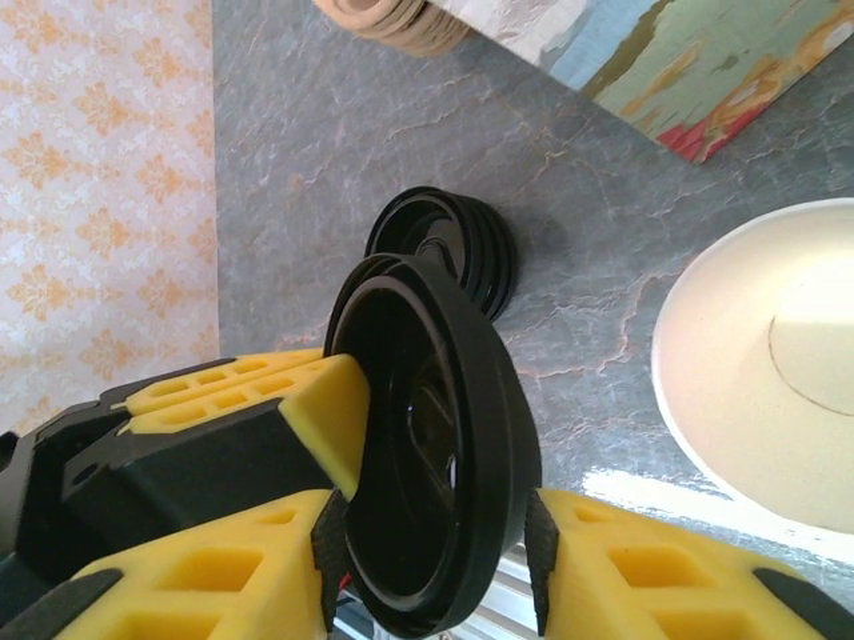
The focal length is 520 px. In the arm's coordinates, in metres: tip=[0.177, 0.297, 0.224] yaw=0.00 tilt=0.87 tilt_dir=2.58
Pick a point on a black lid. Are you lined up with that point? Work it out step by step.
Black lid: pixel (455, 232)
Going straight down, the gripper lands at: (466, 499)
Gap right in the picture ~ -0.141 m
Gap up in the picture ~ 0.076 m
Picture right, in the arm's axes = (cos(yaw), sin(yaw)) = (cos(0.00), sin(0.00)) = (1.000, 0.000)
Picture up, in the arm's axes = (-sin(yaw), cos(yaw)) = (0.000, 1.000)
Move = gap right * picture right + gap up * picture up = -0.141 * (1.000, 0.000) + 0.076 * (0.000, 1.000) = (-0.141, 0.076) m
New position = tip + move = (0.177, 0.297) + (-0.141, 0.076) = (0.036, 0.373) m
Distance to move = sqrt((-0.141)**2 + 0.076**2) = 0.160 m
Lined up (within 0.02 m)? 0.160 >= 0.02, so no
